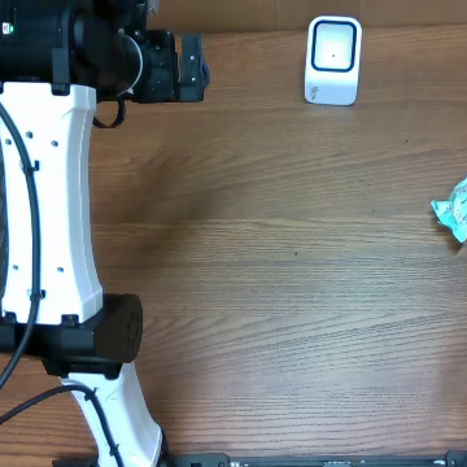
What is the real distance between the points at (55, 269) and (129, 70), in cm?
20.3
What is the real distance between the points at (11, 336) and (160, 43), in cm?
30.6
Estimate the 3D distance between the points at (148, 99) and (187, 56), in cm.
5.8
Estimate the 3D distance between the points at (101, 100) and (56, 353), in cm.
25.3
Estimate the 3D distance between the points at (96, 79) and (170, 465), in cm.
47.2
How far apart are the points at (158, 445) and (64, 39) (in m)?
0.48
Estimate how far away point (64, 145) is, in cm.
42.7
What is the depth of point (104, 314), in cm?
47.8
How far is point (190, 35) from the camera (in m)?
0.60
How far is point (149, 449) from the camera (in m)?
0.67
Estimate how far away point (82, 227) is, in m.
0.46
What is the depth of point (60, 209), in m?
0.43
